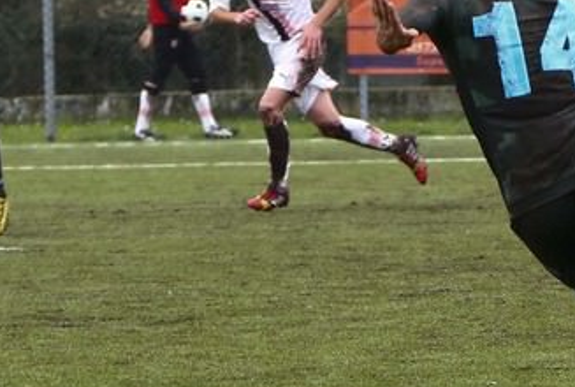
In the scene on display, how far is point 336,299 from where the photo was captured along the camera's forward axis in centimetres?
1244

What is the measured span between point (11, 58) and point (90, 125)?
1.18 meters

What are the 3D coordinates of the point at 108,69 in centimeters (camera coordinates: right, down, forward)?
(-196, -136, 2956)

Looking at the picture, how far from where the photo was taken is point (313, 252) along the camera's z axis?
14.7 m

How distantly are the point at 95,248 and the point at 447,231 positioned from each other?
212cm

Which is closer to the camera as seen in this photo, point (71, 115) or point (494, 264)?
point (494, 264)

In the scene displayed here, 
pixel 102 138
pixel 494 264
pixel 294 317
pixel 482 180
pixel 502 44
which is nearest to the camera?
pixel 502 44

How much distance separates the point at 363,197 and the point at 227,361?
8.40 meters

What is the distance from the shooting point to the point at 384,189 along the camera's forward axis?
19.6 metres

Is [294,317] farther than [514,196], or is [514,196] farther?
[294,317]

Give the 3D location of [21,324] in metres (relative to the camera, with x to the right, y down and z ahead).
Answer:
(-1.15, 0.57, 11.74)

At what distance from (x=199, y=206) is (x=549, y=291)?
590cm

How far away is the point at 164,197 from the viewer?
19.1 m

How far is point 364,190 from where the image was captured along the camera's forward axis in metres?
19.5

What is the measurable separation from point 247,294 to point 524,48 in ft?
17.2

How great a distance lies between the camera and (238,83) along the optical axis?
2938 cm

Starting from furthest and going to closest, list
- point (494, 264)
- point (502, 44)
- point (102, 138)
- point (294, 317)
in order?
point (102, 138) > point (494, 264) > point (294, 317) > point (502, 44)

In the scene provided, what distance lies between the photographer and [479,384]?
9589mm

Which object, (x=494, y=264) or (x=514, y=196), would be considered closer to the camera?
(x=514, y=196)

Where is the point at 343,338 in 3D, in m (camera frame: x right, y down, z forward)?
(0.23, 0.59, 11.01)

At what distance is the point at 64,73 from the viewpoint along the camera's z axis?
29178 mm

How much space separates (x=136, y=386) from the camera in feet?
32.0

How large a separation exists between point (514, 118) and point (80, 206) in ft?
35.6
